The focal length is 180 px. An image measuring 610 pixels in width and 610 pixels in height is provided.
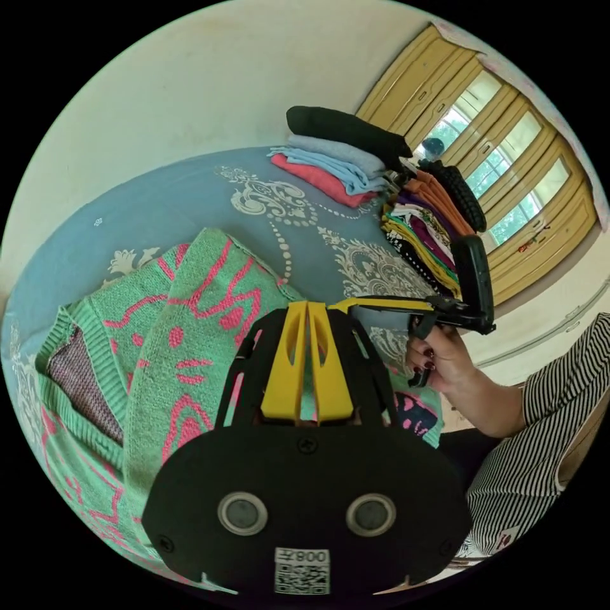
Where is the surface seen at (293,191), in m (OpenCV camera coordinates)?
(-0.043, -0.385, 0.507)

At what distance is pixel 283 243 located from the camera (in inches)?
15.13

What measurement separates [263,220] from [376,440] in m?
0.452

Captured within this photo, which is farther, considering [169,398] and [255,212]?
[255,212]

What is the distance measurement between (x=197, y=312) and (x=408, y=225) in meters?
0.678

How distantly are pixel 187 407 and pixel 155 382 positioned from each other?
51mm

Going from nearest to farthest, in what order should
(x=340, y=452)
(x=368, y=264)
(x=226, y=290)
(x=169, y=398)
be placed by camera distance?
(x=340, y=452) < (x=169, y=398) < (x=226, y=290) < (x=368, y=264)

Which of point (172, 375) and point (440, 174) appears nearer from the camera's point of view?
point (172, 375)

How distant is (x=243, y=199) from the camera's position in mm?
400

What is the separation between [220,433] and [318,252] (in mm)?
410

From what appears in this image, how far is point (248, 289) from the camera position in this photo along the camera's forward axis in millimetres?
255

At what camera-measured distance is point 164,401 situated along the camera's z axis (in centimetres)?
15.3

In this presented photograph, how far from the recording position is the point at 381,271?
490mm

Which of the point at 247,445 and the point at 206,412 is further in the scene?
the point at 206,412

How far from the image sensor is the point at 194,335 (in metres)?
0.204

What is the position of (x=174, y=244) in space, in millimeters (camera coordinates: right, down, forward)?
(-256, -126, 276)

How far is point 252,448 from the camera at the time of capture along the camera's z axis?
4.5 cm

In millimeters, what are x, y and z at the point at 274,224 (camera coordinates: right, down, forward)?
(-77, -206, 400)

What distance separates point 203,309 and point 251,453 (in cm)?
22.1

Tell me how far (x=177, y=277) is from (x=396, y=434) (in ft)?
0.955

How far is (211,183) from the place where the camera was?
1.261 feet

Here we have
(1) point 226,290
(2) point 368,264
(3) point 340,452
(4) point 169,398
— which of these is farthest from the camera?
(2) point 368,264

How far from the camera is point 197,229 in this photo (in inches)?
12.29
